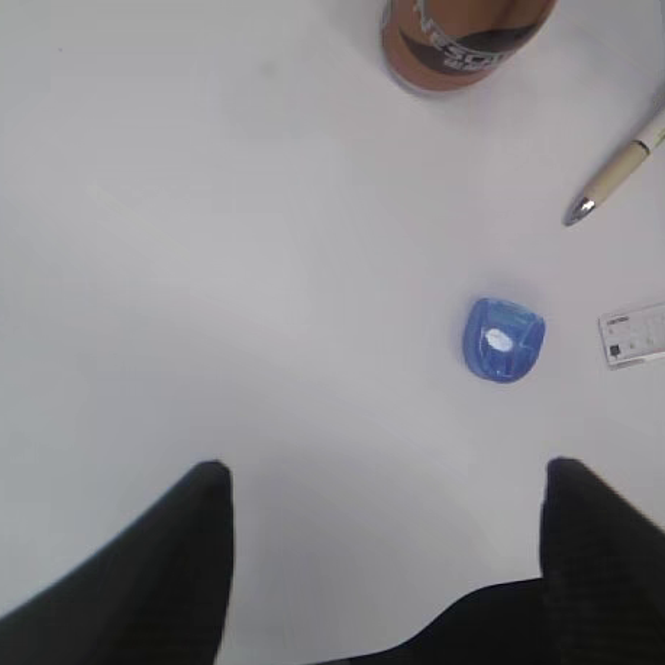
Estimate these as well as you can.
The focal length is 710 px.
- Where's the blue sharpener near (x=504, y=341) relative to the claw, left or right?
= right
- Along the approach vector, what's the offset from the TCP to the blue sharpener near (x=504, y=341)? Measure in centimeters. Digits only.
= 22.3
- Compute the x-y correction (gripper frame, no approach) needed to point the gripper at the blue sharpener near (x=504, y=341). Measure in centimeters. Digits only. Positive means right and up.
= (6.0, -6.1)
